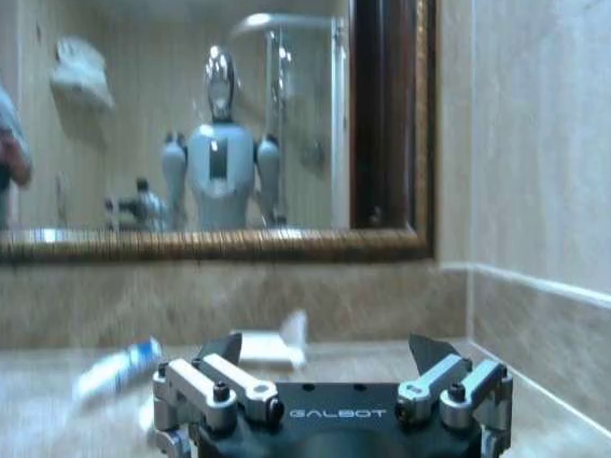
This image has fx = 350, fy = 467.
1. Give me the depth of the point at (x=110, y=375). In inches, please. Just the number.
20
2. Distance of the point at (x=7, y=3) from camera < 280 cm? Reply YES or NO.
YES.
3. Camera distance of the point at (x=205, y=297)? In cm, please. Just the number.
70
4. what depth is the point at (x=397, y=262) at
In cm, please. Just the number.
73
